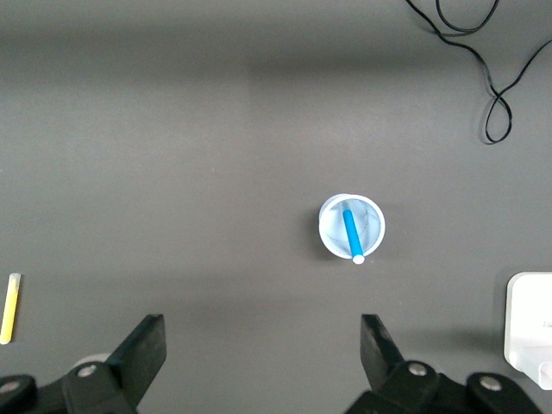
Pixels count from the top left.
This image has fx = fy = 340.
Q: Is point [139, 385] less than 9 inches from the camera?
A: yes
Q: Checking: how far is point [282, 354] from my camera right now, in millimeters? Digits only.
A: 589
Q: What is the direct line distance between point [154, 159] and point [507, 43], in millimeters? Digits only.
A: 604
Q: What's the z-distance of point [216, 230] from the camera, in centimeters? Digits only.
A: 57.4
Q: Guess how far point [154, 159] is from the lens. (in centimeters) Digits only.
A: 56.8
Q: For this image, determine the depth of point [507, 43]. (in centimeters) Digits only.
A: 52.6
